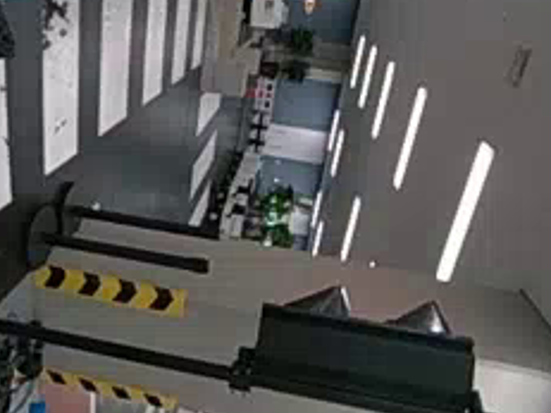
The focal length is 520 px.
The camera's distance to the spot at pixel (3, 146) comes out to 2.0 m.
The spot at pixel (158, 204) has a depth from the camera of 5.3 m.
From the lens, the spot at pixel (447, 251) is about 4.5 m away.
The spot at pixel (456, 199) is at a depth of 4.6 m.
